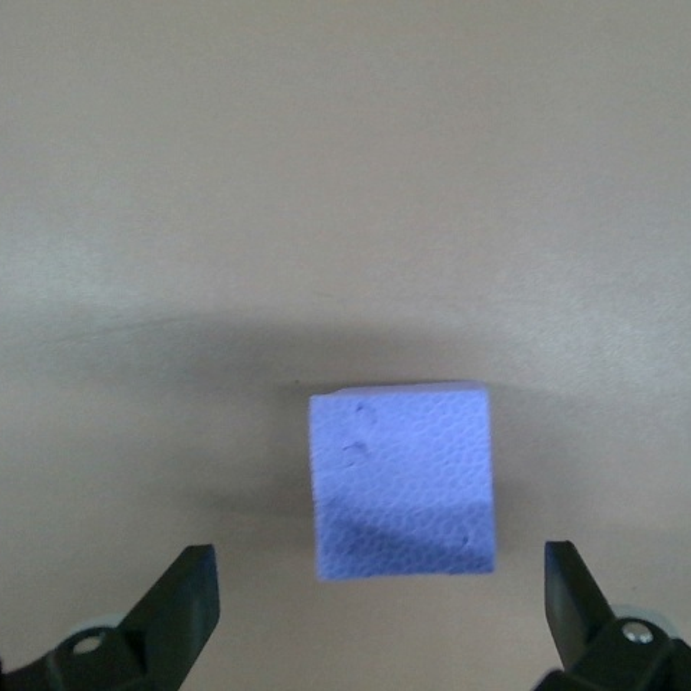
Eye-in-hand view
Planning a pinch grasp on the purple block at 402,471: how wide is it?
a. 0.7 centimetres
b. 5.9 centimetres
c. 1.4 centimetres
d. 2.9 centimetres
b
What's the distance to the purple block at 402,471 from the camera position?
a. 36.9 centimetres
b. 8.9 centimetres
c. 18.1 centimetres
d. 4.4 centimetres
c
